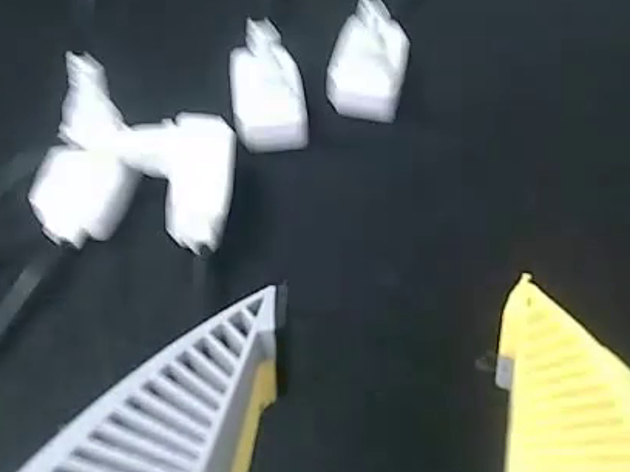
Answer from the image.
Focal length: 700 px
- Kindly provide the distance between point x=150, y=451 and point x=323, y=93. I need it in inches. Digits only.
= 9.4
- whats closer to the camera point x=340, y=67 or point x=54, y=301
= point x=54, y=301
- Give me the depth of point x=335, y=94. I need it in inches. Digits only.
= 12.0
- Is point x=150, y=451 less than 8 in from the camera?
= yes
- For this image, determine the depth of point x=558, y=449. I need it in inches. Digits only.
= 3.4
